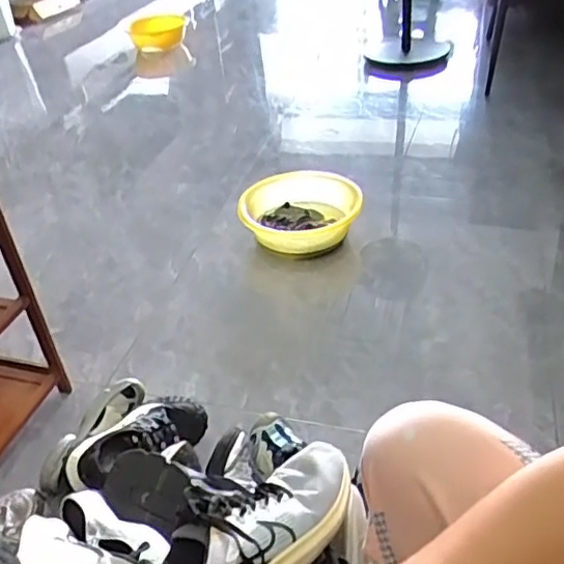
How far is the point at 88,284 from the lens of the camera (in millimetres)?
1384

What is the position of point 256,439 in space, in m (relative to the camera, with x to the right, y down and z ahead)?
(-0.040, 0.249, 0.983)

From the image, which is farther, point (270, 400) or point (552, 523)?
point (270, 400)

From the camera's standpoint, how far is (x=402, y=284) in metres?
1.325

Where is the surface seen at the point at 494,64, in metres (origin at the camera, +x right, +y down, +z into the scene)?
(0.595, -0.610, 1.771)

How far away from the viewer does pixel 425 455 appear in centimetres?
45.0

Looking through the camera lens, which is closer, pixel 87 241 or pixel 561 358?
pixel 561 358

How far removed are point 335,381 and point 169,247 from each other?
0.584 m

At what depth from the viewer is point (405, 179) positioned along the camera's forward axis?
1.601 meters

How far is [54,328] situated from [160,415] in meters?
0.455

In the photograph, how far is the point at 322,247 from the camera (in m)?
1.393

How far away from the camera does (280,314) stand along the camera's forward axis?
128.5 cm

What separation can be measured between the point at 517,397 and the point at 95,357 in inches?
30.57

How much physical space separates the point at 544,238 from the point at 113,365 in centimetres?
102.7

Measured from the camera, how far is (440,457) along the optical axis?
449 mm

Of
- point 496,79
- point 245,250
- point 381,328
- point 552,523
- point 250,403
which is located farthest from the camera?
point 496,79

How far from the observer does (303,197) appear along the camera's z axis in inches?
59.47

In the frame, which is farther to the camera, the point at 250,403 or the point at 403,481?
the point at 250,403

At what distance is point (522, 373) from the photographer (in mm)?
1100

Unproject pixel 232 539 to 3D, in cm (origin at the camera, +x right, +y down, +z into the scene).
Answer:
(-4.9, 25.9, 62.1)

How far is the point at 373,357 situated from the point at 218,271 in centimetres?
43.8

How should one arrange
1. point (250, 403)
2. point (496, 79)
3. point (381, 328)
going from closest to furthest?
point (250, 403) < point (381, 328) < point (496, 79)

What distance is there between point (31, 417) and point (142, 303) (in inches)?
13.86
